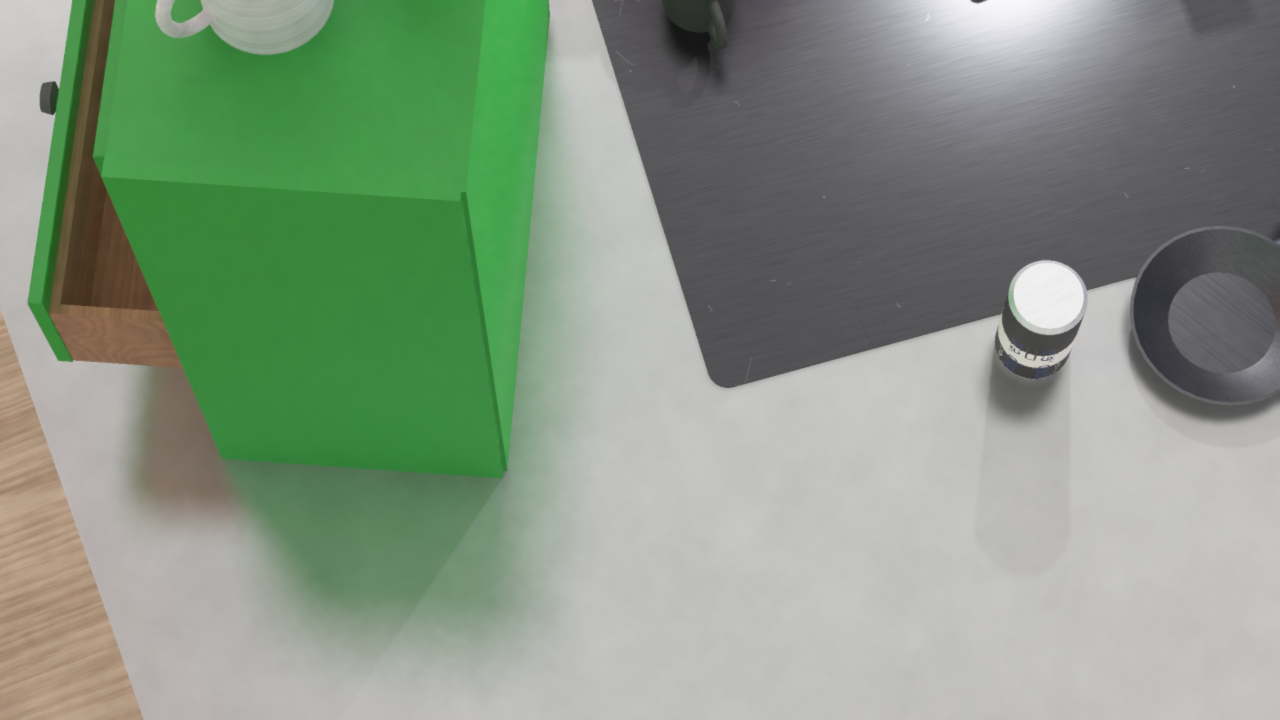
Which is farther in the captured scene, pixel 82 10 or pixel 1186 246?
pixel 1186 246

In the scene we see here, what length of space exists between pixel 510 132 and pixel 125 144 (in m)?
0.425

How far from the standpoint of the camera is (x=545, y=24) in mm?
2814

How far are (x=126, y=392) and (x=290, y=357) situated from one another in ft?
1.107

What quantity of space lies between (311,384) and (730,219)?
0.461m

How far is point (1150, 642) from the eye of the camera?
2671mm

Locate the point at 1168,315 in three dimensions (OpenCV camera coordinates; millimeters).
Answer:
(459, -39, 2763)

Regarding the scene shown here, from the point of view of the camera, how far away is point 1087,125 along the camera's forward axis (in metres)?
2.825

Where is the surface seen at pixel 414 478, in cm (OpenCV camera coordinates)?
(-19.3, 10.1, 272.2)

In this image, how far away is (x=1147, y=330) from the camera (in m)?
2.746

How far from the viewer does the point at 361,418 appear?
2.593 m

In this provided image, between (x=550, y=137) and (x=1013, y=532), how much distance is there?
1.771 feet

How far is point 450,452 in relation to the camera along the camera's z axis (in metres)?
2.662

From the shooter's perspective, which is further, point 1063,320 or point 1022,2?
point 1022,2

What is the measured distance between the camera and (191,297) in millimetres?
2349

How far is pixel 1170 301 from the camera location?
2767 mm
